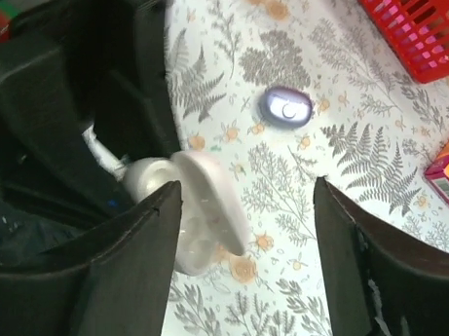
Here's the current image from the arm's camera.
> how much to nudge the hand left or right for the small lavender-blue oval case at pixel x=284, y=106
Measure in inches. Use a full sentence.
The left/right gap between the gripper fingers and the small lavender-blue oval case at pixel x=284, y=106 measures 1.6 inches to the right.
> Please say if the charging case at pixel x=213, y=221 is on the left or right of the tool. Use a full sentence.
In the photo, the charging case at pixel x=213, y=221 is found to the left of the gripper.
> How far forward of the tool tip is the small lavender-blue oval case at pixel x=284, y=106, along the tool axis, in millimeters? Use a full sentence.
The approach depth from the fingertips to the small lavender-blue oval case at pixel x=284, y=106 is about 242 millimeters.
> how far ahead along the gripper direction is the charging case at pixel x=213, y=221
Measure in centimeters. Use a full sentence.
The approach-axis offset between the TCP and the charging case at pixel x=213, y=221 is 0.7 centimeters.
